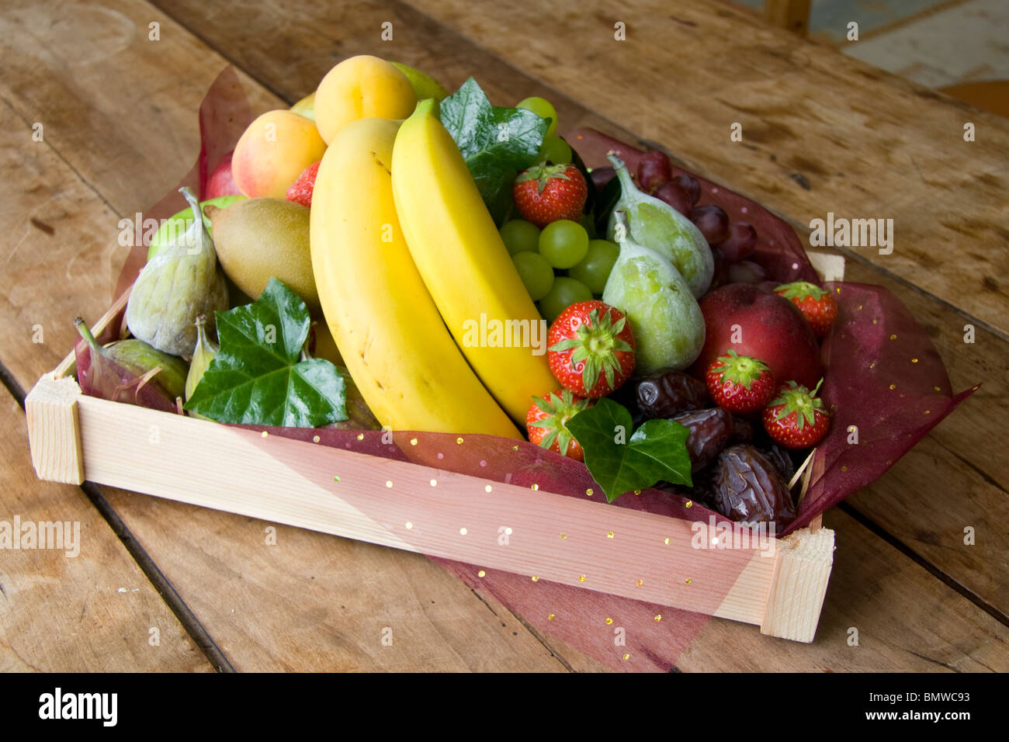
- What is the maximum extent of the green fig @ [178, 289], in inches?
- 3.0 inches
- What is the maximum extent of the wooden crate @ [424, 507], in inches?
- 15.2 inches
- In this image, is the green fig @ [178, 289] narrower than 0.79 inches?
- No
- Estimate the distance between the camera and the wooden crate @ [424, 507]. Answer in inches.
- 28.6 inches
